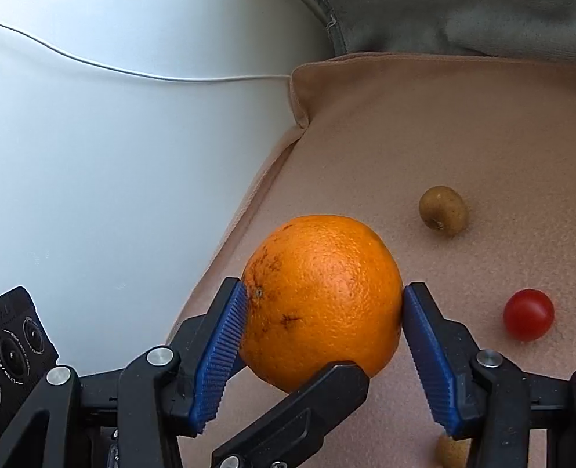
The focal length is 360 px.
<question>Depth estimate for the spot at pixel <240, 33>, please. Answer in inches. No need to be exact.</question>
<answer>Maybe 11 in.</answer>
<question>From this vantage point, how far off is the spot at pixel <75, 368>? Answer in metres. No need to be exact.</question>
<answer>Estimated at 0.28 m.</answer>
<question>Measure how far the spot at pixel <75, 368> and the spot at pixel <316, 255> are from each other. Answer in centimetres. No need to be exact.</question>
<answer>Somewhere around 30 cm.</answer>
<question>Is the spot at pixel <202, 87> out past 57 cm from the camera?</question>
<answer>nope</answer>
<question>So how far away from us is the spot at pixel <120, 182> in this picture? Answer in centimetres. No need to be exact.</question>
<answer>About 27 cm.</answer>
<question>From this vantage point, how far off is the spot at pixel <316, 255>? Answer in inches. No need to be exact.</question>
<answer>I'd estimate 5 in.</answer>
